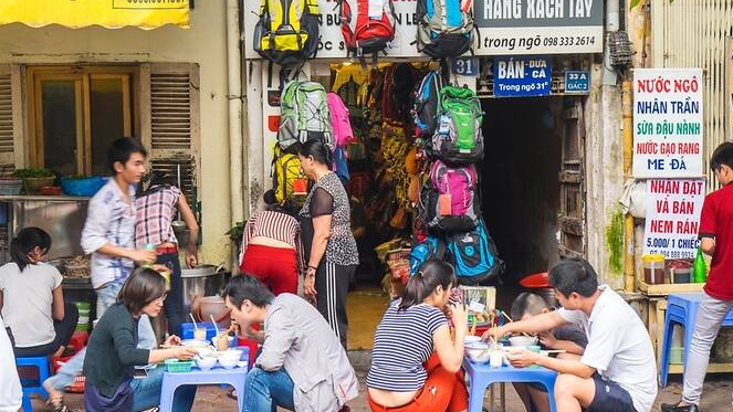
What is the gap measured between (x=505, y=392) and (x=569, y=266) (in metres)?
1.84

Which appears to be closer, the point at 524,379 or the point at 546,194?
the point at 524,379

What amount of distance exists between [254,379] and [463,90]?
3623 mm

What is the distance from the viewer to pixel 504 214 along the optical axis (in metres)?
13.6

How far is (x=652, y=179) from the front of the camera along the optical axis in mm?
8629

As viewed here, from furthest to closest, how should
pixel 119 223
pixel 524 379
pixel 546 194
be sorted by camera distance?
pixel 546 194 → pixel 119 223 → pixel 524 379

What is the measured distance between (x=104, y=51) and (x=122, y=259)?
8.36 ft

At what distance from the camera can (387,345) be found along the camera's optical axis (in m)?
5.82

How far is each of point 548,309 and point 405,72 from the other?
402 cm

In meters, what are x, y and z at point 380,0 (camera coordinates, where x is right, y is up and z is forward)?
(0.12, 1.72, 8.35)

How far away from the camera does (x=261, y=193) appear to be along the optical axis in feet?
28.5

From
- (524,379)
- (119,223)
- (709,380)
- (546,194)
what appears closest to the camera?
(524,379)

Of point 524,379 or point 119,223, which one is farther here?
point 119,223

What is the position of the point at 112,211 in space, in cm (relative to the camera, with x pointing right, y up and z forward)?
(-180, -4, 707)

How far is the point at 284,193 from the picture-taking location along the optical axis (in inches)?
329

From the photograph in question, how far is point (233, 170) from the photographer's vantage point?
29.1 feet

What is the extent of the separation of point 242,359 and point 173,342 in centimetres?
50

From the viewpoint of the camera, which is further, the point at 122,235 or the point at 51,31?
the point at 51,31

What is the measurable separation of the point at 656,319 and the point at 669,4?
2664 millimetres

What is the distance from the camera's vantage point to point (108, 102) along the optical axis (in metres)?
9.12

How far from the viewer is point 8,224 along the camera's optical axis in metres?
8.83

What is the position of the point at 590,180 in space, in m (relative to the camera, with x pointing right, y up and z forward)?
(2.01, 0.23, 8.96)

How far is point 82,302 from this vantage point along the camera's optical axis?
28.8ft
